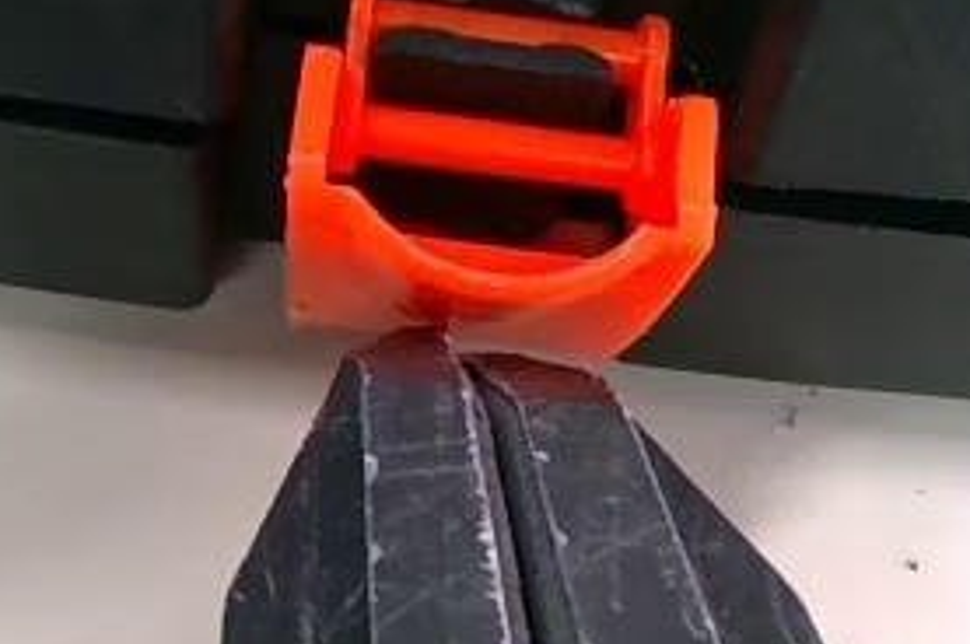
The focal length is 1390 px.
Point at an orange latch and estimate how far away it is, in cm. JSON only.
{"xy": [544, 225], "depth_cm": 9.2}
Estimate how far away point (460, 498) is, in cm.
7.3
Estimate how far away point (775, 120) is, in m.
0.090
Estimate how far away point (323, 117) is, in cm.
8.7
